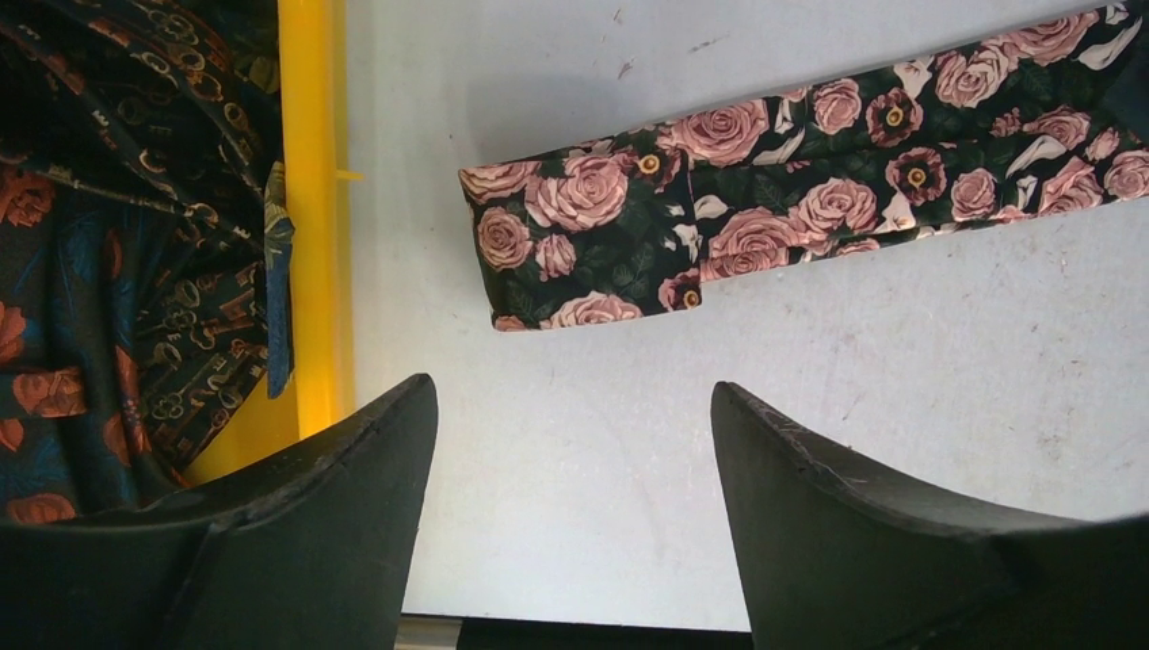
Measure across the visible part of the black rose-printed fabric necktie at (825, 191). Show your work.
Actual size ~ 6.8 cm
Edges: (800, 89), (841, 255)
Size in the image = sqrt((841 - 800)**2 + (255 - 89)**2) = 171 px
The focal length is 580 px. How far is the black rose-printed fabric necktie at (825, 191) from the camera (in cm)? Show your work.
Depth = focal length * actual size / size in the image = 580 * 6.8 / 171 = 23.1 cm
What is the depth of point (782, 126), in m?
0.230
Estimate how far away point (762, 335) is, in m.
0.251
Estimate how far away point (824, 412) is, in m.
0.259
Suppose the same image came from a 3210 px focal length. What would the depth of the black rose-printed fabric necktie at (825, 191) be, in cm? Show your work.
Depth = focal length * actual size / size in the image = 3210 * 6.8 / 171 = 127.6 cm
